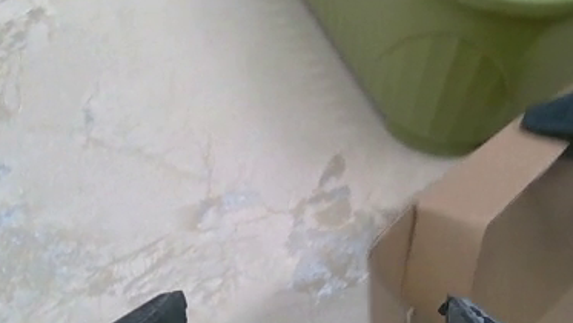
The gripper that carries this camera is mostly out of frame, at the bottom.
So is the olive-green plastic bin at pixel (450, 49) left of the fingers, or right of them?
Right, judging by the image.
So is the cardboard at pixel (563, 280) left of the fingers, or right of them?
Right, judging by the image.
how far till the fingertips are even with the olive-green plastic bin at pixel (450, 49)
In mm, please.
About 233 mm.
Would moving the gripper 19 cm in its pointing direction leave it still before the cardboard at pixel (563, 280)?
no
